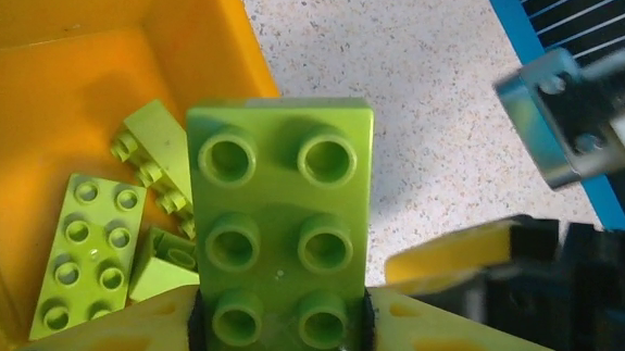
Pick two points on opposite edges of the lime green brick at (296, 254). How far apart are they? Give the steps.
Actual size ≈ 3.1 cm
Edges: (197, 253), (366, 256)
Size in the image = √((366 − 197)² + (256 − 253)²) = 169 px
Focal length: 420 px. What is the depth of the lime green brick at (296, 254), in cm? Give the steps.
Distance from the camera = focal length × actual size ÷ size in the image = 420 × 3.1 ÷ 169 = 7.7 cm
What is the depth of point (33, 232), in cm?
17.6
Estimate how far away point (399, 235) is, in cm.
27.7
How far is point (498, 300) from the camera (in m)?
0.119
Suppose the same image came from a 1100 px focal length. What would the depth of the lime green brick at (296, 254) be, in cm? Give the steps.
Distance from the camera = focal length × actual size ÷ size in the image = 1100 × 3.1 ÷ 169 = 20.2 cm
